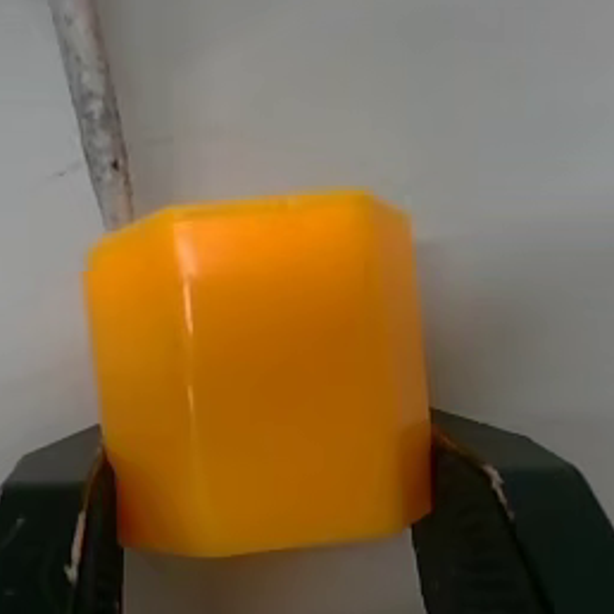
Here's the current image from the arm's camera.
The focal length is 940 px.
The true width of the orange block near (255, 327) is 1.2 in.
